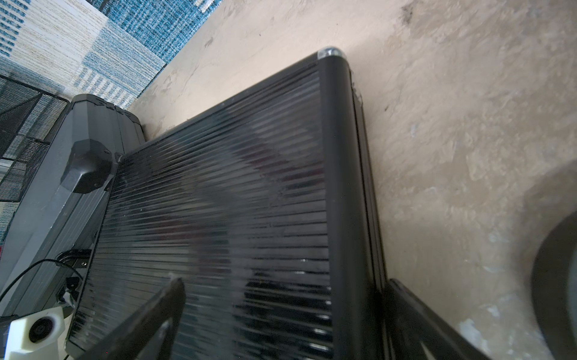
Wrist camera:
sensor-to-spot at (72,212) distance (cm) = 27
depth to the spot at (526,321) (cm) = 10
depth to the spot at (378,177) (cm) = 15
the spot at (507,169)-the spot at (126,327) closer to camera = spot at (126,327)
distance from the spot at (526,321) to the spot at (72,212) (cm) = 43
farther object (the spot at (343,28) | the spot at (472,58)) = spot at (343,28)
